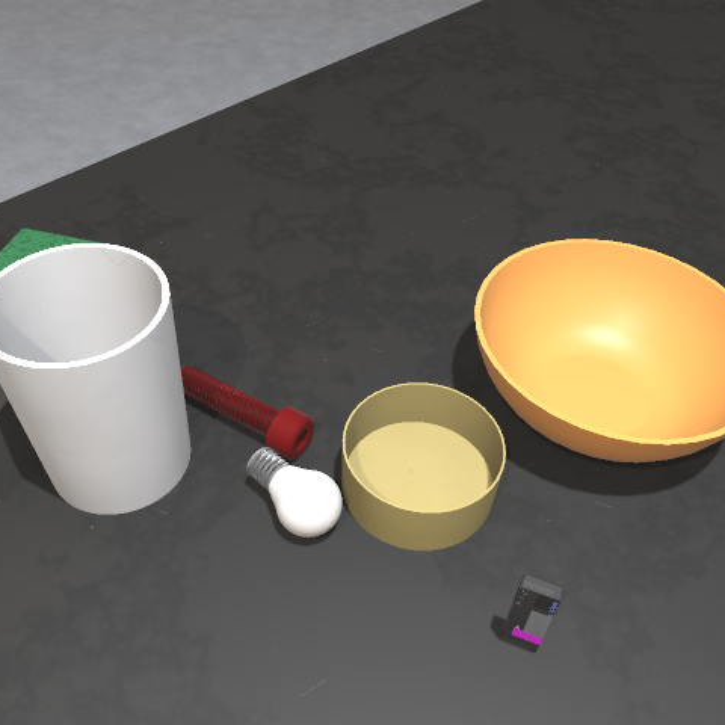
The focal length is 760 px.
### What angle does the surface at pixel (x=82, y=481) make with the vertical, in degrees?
3

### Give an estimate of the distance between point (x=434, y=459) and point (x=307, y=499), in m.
0.083

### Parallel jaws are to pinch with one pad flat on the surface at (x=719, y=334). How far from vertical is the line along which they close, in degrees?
66

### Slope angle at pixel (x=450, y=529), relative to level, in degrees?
89

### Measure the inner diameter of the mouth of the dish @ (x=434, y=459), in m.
0.078

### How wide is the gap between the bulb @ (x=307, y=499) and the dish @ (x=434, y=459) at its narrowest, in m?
0.005

